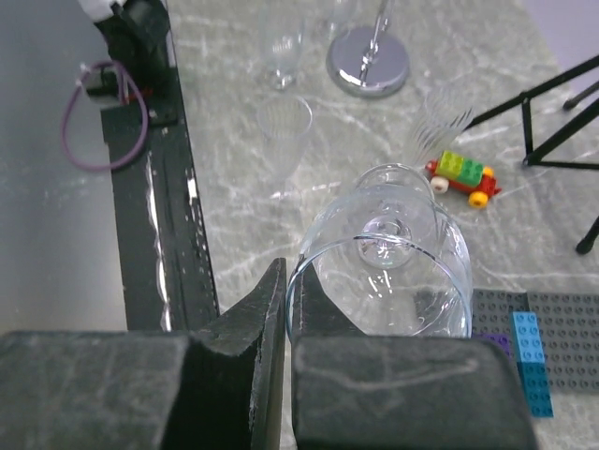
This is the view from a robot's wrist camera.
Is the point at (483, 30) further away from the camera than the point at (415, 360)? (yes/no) yes
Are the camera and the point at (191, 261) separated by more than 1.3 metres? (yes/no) no
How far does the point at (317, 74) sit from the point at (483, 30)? 0.35 metres
